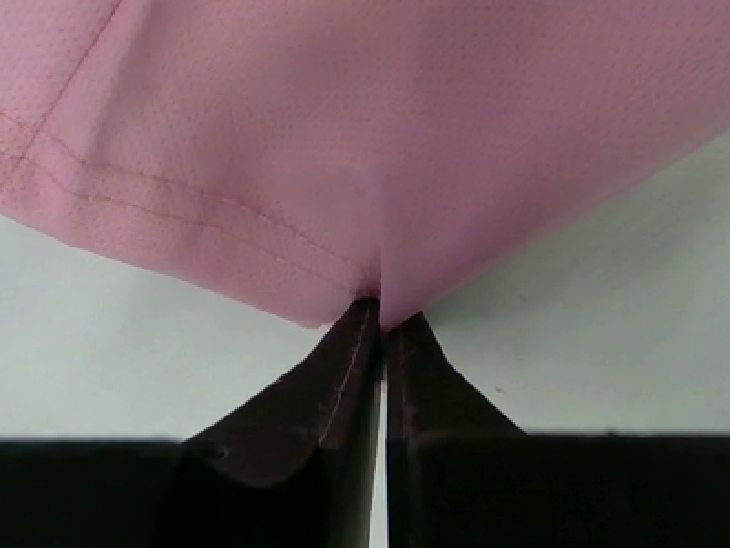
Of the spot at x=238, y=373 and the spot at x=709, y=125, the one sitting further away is the spot at x=238, y=373.
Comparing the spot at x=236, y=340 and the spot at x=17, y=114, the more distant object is the spot at x=236, y=340.
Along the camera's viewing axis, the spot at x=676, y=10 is 0.100 meters out.
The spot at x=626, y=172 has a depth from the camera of 0.118 meters.
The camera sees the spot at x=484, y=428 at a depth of 0.082 meters.
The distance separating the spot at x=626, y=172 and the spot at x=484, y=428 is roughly 0.058 meters.
